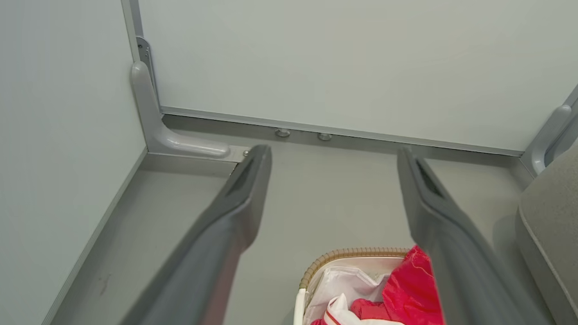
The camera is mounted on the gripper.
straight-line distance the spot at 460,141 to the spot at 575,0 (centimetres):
38.0
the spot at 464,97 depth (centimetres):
66.6
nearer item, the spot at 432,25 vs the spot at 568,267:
spot at 568,267
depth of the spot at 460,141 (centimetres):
75.8
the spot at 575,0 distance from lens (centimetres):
50.4
